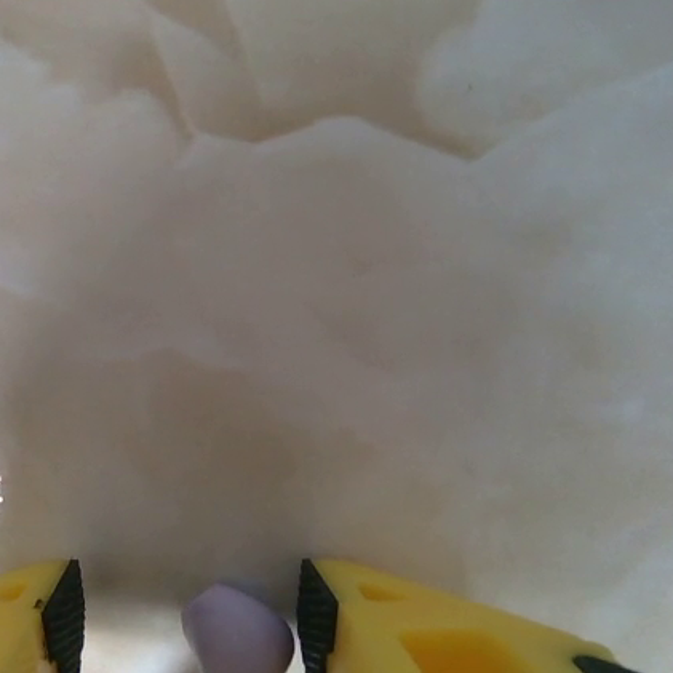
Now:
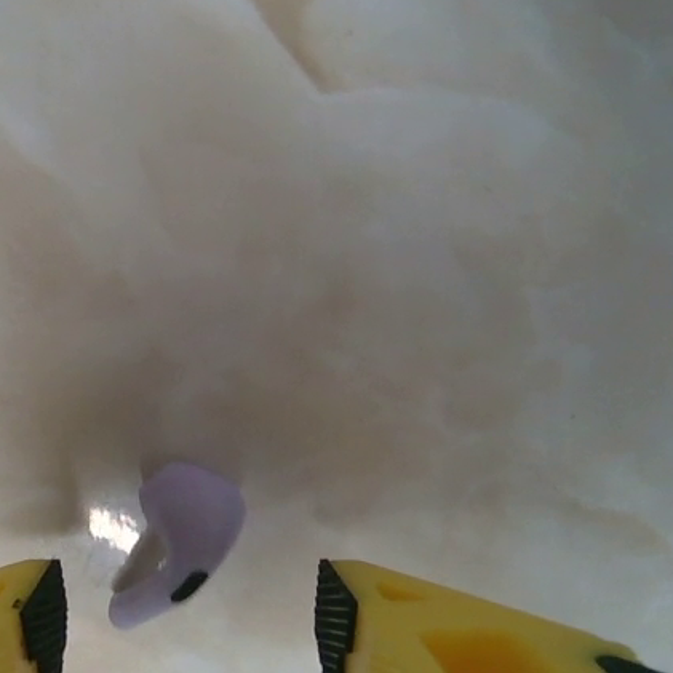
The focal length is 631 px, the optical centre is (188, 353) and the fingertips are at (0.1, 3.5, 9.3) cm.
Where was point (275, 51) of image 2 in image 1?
[402, 149]
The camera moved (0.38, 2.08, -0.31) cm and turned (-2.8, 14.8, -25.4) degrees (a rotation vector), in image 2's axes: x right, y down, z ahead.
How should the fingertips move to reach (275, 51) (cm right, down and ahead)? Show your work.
Match in image 1: (402, 149)
Lens distortion: small
Without the rotation = (402, 149) rotated by (2.8, -14.8, 25.4) degrees = (306, 202)
Parallax in y = 202 - 51 = 151 px
Pixels from centre = 202 - 353 = -151 px
Depth = (focal length * move down - pixels from centre * move ahead) / parallax = (631 * 2.08 - (-151) * (-0.31)) / 151 = (1312.48 - 46.81) / 151 = 1265.67 / 151 = 8.4 cm
Right of the camera = (x - centre x) * depth / focal length = (275 - 188) * 8.4 / 631 = 1.2 cm
Down from the camera = (y - centre y) * depth / focal length = (51 - 353) * 8.4 / 631 = -4.0 cm
From the fingertips = (right, down, depth) - fingertips = (1.2, -4.0, 8.4) - (0.1, 3.5, 9.3) = (1.1, -7.5, -0.9) cm
Between the fingers? no
